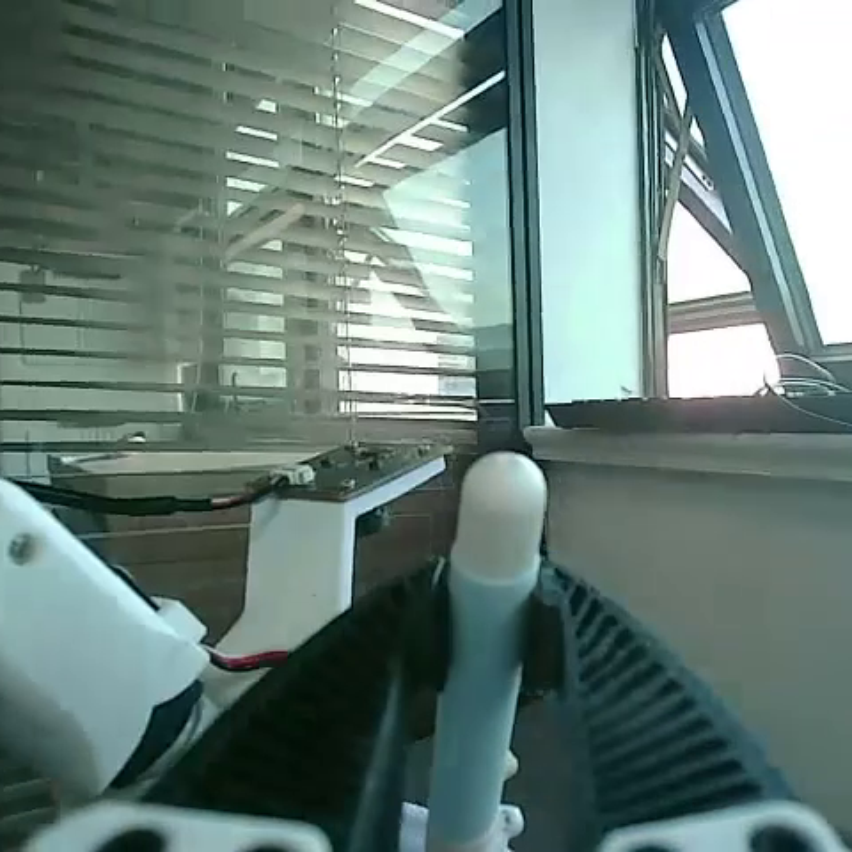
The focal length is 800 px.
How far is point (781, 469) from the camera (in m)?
0.542
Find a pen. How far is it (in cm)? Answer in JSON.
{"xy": [480, 622], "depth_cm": 12.5}
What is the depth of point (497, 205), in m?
0.850
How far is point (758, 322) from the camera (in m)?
1.122
